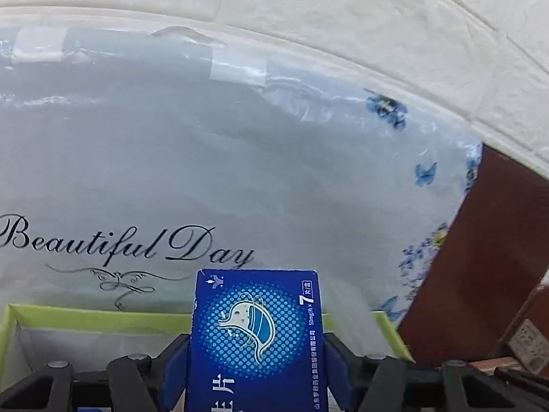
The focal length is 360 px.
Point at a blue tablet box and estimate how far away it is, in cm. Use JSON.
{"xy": [255, 379], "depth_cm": 12.8}
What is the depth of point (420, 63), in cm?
20.1
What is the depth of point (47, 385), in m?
0.084
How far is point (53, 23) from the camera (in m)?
0.142
